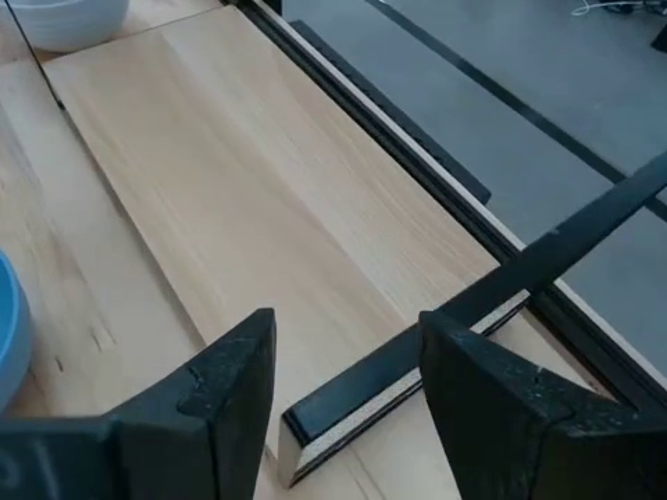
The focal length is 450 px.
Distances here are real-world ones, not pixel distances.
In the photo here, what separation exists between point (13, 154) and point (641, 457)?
0.477 meters

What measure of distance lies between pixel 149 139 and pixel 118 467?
35.7 cm

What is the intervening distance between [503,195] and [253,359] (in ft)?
5.550

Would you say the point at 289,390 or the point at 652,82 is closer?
the point at 289,390

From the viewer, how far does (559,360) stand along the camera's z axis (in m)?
0.323

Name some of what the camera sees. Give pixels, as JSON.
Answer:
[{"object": "black frame bar", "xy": [550, 243]}]

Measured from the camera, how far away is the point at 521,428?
0.216 ft

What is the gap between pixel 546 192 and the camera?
1.676 meters

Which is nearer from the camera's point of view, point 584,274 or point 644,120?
point 584,274

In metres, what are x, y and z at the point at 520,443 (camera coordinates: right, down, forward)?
(0.027, 0.028, 0.066)

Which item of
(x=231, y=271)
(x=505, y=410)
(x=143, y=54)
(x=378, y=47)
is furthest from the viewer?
(x=378, y=47)

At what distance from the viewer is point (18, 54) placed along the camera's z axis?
18.04 inches

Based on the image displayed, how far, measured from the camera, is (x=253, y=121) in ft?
1.226

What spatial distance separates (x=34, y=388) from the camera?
28.4 centimetres

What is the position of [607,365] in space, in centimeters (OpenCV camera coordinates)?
(18.7, 7.9, 31.9)

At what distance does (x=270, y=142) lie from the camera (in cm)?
36.3

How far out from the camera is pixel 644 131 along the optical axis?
1.917 m

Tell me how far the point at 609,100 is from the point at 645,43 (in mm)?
548
